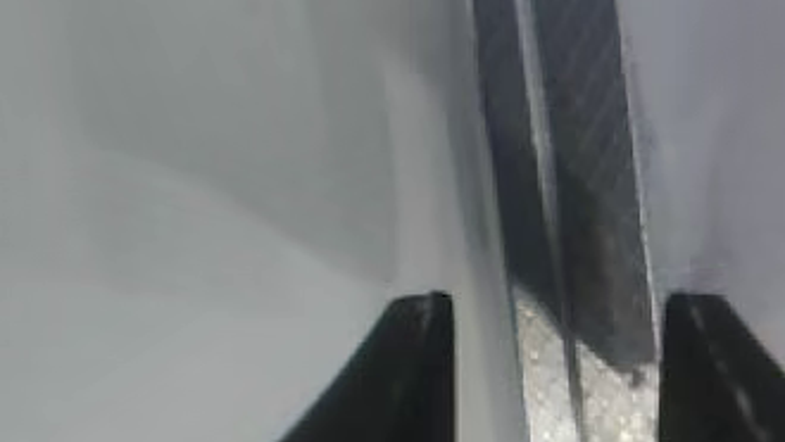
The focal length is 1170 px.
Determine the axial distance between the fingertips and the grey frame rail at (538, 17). Around 1.7 cm
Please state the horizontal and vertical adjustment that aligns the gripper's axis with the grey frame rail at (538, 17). Left by 0.2 cm, then up by 3.4 cm
